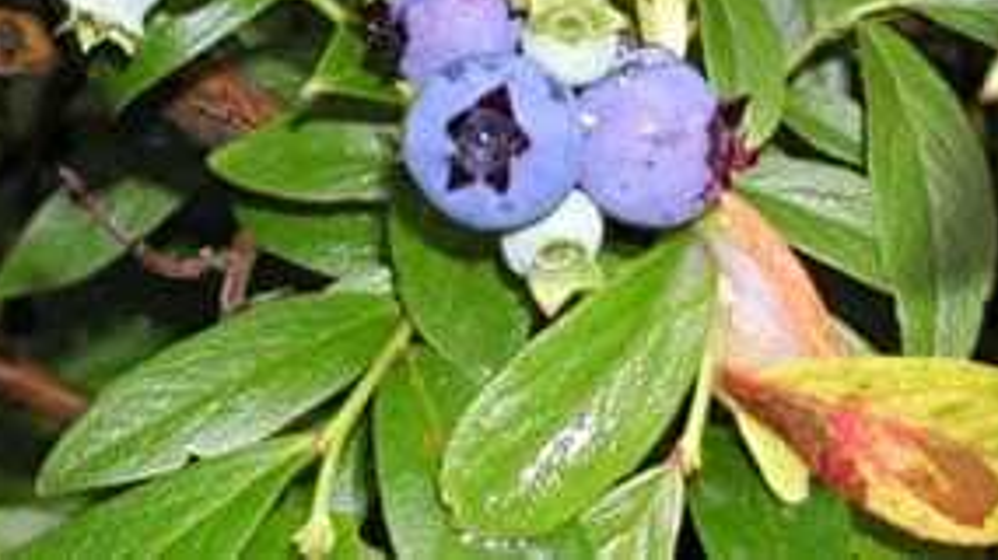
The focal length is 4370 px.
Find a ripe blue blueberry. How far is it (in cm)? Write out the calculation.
Position in the image: (491, 141)
Edges: (411, 106), (576, 176)
Span in the image = √((576 − 411)² + (176 − 106)²) = 179 px
True span ≈ 1.2 cm
Depth = focal length × true span ÷ span in the image = 4370 × 1.2 ÷ 179 = 29.3 cm
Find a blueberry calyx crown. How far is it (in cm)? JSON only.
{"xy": [484, 141], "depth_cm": 27.9}
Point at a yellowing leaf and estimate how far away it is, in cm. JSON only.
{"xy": [926, 439], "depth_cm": 30.0}
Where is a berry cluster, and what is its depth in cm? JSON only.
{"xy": [541, 75], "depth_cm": 28.4}
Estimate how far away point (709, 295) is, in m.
0.296
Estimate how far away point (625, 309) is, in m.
0.293
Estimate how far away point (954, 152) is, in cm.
32.3
